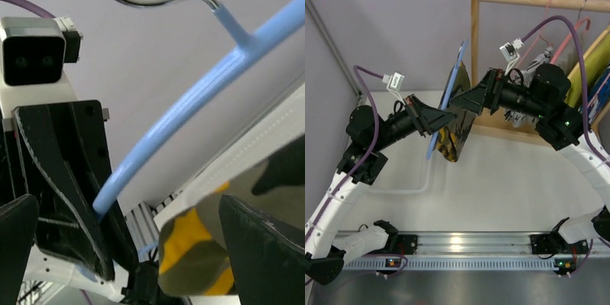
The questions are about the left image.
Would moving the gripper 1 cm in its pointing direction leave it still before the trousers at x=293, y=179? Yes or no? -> yes
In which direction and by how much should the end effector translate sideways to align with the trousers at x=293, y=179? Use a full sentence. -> Compared with the fingertips, the trousers at x=293, y=179 sit off to the side by 10.3 cm to the right.
